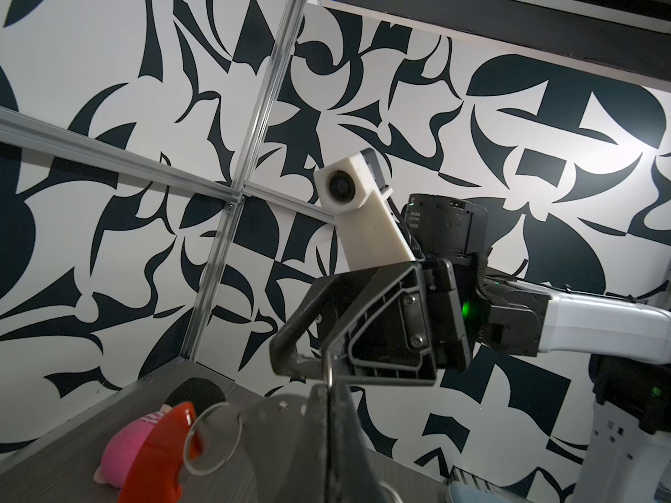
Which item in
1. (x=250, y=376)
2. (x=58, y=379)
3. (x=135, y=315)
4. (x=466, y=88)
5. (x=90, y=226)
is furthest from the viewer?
(x=250, y=376)

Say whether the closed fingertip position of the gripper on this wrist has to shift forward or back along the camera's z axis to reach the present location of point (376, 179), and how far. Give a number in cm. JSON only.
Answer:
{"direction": "forward", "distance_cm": 9.8}

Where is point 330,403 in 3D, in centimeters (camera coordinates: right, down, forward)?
(-0.1, 4.0, 8.2)

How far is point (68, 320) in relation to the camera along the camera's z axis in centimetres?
42.8

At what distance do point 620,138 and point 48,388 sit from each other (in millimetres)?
1201

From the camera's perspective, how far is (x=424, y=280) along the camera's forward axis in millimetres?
178

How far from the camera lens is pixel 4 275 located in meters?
0.332

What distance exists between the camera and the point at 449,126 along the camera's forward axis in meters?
0.694

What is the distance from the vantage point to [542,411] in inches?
26.88

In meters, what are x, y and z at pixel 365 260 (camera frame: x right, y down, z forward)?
(0.021, 0.005, 0.199)

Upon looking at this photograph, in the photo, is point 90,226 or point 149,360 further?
point 149,360

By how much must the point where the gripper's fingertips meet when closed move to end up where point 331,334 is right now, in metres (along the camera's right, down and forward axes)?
(0.002, -0.013, 0.031)

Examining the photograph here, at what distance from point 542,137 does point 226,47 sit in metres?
0.734

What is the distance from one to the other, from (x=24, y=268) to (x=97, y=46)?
281 mm

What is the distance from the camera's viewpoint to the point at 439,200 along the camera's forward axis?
0.786 ft

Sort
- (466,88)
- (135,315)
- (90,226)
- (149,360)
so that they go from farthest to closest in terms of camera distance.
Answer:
(466,88), (149,360), (135,315), (90,226)

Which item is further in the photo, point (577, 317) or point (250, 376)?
point (250, 376)

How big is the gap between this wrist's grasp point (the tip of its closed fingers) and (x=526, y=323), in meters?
0.223

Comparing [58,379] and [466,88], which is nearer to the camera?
[58,379]

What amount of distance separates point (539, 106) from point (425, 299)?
2.430 feet

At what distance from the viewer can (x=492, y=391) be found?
0.695m

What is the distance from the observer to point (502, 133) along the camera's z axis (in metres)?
0.680

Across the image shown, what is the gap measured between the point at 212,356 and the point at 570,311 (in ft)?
2.596

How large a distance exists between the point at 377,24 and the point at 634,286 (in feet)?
2.762

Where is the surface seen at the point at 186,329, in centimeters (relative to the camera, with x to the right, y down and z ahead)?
(-40.3, 19.7, 75.6)

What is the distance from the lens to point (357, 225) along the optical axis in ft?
0.639

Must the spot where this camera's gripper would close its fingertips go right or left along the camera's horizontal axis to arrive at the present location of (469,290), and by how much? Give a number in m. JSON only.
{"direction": "right", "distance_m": 0.124}
